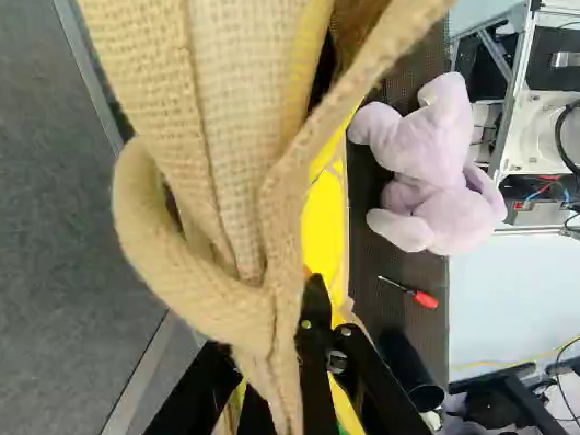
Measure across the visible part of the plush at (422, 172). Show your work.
Actual size ≈ 23.4 cm
Opposite edges: (404, 116), (449, 253)
Apparent size = √((449 − 404)² + (253 − 116)²) = 144 px
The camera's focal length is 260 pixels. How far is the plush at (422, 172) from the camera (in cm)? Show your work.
Depth = focal length × actual size ÷ apparent size = 260 × 23.4 ÷ 144 = 42.2 cm
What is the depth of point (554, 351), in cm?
166.9
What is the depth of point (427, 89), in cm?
45.6
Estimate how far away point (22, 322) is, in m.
0.271
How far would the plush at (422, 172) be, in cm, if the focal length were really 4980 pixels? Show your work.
Depth = focal length × actual size ÷ apparent size = 4980 × 23.4 ÷ 144 = 809.2 cm
